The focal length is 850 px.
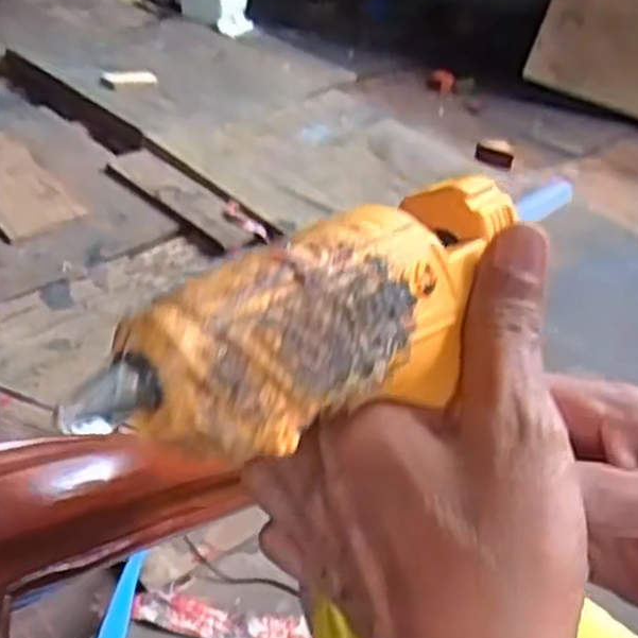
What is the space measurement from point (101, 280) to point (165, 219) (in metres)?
0.199

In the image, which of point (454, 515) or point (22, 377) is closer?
point (454, 515)

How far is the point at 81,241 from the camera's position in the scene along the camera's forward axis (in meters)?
1.571

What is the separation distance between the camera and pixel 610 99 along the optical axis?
2205mm

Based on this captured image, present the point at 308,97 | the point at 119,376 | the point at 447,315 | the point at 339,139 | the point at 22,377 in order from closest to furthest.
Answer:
the point at 119,376
the point at 447,315
the point at 22,377
the point at 339,139
the point at 308,97

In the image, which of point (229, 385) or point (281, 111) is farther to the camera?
point (281, 111)

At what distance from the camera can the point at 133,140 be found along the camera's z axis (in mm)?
1882

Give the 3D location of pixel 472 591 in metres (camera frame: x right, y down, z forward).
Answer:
(0.039, 0.069, 0.212)

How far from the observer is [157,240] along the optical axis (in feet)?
5.166

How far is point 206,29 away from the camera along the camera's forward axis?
2471 millimetres

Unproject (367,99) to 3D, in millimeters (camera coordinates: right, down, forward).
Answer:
(114, -533, 2201)

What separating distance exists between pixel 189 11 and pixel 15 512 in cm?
238.0

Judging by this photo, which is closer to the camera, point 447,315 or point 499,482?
point 499,482

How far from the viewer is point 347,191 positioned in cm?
178.6

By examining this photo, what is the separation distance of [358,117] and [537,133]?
416 mm

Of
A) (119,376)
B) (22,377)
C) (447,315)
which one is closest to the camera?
(119,376)

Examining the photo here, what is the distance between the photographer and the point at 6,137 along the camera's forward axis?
182.2 cm

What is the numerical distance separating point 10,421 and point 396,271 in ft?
3.536

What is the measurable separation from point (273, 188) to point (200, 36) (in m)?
0.889

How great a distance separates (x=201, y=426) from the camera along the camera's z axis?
186 millimetres

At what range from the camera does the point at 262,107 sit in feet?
6.870

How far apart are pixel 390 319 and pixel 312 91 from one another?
2057 mm

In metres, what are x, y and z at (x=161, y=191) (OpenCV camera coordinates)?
(-0.311, -0.246, 1.698)
